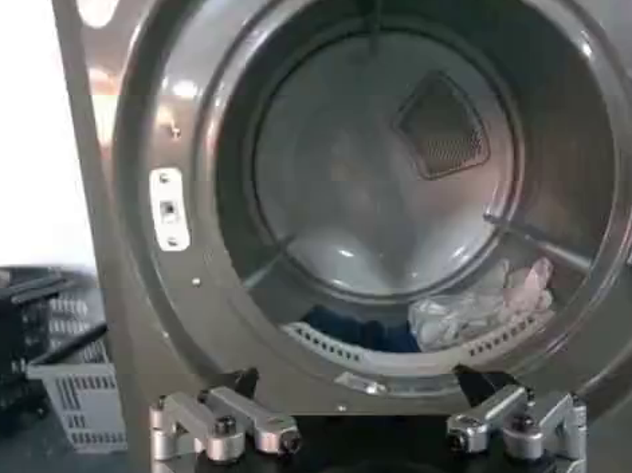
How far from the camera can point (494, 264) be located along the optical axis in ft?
0.242

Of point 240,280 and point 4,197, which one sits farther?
point 4,197

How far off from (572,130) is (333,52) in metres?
0.043

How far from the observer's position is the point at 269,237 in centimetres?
8.6

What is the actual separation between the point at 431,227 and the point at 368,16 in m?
0.039

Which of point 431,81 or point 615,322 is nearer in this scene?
point 615,322

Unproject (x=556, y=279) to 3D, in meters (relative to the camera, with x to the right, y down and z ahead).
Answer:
(0.031, 0.005, 0.055)

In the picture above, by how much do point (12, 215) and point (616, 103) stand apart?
111 mm

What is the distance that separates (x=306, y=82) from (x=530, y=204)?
46 millimetres

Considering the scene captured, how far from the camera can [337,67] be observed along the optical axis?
8.2 centimetres

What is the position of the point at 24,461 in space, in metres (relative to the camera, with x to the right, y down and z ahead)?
(-0.050, 0.039, 0.078)

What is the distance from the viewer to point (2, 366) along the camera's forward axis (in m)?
0.083

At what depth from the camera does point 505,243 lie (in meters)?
0.077

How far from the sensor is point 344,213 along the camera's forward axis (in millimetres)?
87

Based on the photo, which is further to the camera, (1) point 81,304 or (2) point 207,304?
(1) point 81,304

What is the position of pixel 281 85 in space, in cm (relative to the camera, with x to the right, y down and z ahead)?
(-0.6, -2.8, 8.3)

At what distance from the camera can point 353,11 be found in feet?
0.246

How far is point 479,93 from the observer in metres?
0.079

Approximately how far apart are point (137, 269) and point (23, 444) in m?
0.069

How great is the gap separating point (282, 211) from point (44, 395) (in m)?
0.061

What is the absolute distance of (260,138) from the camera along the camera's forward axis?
8.6 centimetres
